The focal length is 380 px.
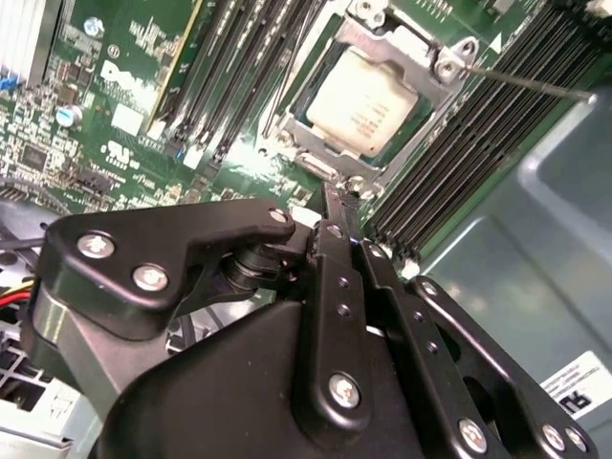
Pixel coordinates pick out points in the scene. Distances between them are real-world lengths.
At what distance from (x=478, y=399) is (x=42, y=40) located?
216 millimetres

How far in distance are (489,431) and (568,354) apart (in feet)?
0.300

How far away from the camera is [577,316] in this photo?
0.140 metres

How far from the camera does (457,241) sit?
0.220m

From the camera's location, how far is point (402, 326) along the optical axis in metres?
0.090

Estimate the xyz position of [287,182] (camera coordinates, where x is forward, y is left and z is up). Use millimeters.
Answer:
(208, 10, 25)

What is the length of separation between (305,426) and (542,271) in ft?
0.476

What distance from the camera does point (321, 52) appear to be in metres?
0.172

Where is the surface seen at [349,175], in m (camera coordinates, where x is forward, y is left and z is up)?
(0.201, -0.024, 0.028)

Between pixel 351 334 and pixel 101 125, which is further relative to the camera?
pixel 101 125

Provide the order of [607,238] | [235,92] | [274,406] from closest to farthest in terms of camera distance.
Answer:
[274,406] → [607,238] → [235,92]

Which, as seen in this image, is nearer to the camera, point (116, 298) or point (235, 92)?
point (116, 298)

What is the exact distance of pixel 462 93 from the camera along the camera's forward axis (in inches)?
7.19

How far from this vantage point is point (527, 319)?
0.158 meters

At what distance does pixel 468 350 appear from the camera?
103mm

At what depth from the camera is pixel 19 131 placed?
0.192m

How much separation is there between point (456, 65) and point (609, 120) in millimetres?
75

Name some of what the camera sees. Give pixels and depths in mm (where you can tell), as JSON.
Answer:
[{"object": "thin wire lever", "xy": [531, 85]}, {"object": "silvery cpu cover", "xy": [435, 107], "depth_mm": 184}]
